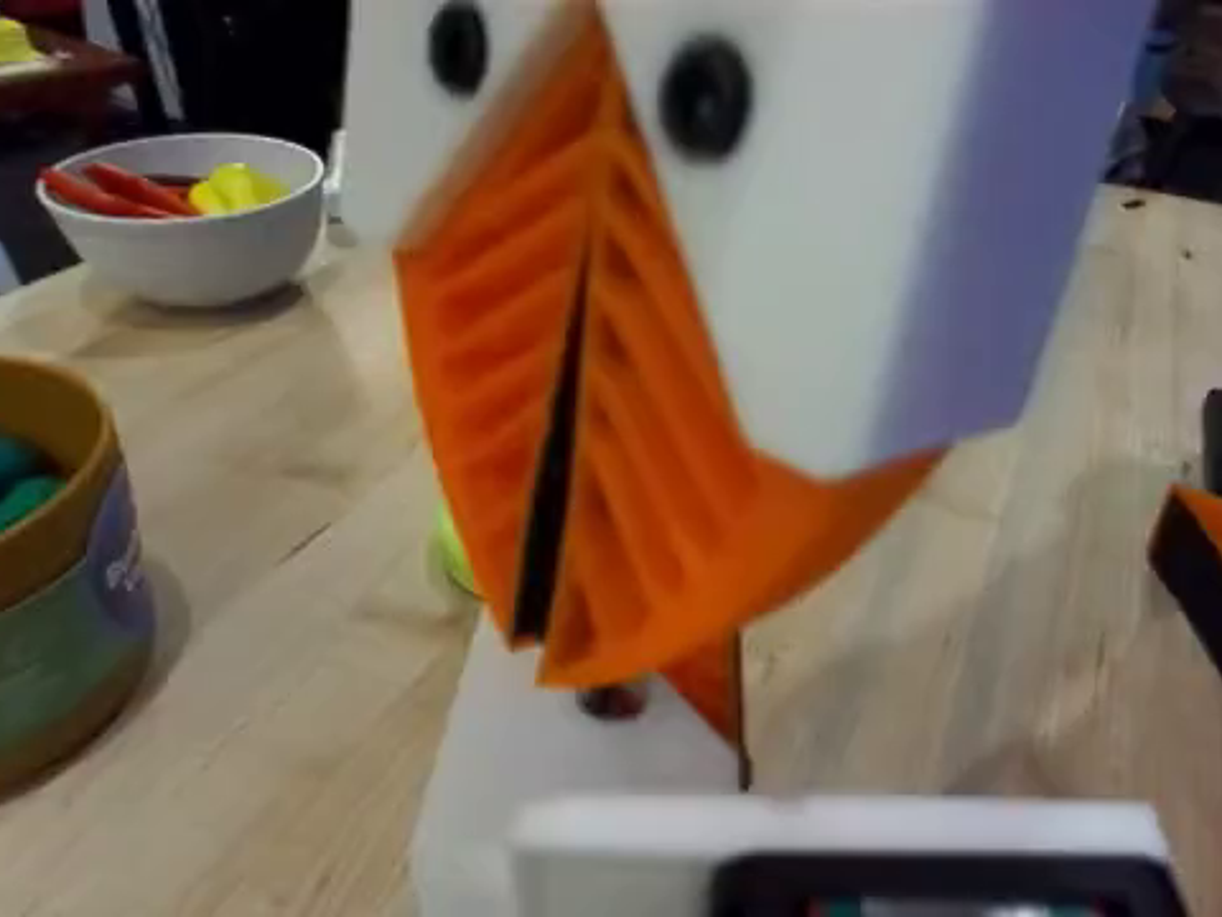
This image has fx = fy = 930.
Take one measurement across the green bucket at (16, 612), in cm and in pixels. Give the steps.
True span ≈ 14.4 cm
Edges: (39, 362), (39, 773)
Span in pixels = 773 - 362 = 411 px
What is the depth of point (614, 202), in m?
0.11
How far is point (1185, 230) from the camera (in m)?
0.81
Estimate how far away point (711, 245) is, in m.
0.09
